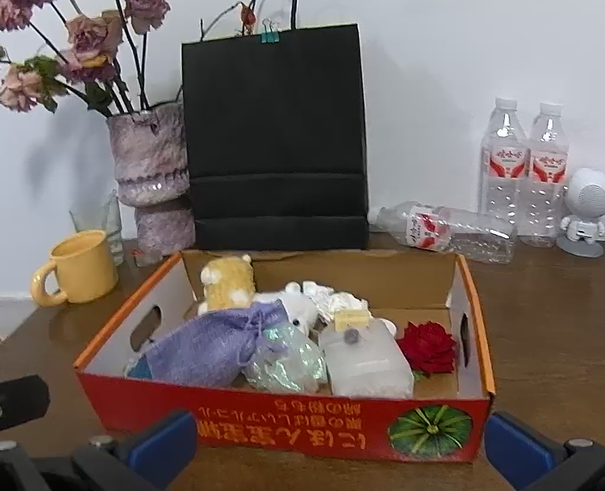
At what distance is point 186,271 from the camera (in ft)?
1.729

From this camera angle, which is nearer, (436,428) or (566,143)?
(436,428)

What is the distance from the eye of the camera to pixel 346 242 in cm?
61.8

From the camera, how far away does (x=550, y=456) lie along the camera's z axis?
80 mm

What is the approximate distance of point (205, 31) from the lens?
65.0cm

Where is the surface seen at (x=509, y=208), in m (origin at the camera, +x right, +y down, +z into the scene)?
(0.307, -0.063, 0.612)

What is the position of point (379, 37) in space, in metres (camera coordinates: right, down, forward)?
(0.108, -0.315, 0.607)

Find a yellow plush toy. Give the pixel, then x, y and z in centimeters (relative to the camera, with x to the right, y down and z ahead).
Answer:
[227,285], at (-7.6, 3.9, 44.4)

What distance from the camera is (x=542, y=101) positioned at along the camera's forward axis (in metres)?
0.585

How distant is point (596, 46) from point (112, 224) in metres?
0.811

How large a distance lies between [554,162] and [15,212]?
107.3cm

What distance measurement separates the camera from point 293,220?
2.037 feet

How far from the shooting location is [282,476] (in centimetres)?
29.3

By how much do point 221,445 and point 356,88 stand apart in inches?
17.17

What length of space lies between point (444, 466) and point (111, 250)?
0.539 meters

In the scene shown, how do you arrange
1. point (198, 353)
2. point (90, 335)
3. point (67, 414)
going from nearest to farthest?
1. point (198, 353)
2. point (67, 414)
3. point (90, 335)

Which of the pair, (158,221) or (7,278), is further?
(7,278)

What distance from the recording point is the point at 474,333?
32.9 cm
